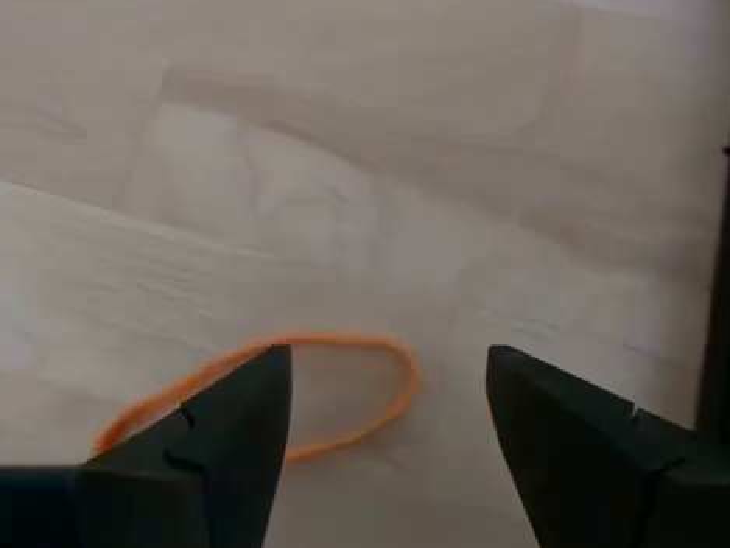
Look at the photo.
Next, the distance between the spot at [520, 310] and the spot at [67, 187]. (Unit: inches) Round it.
5in

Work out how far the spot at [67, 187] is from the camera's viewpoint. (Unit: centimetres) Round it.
13cm

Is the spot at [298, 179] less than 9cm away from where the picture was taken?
no

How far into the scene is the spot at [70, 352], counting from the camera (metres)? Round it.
0.12m

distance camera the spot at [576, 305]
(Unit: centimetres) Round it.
12cm

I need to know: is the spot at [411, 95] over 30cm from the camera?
no

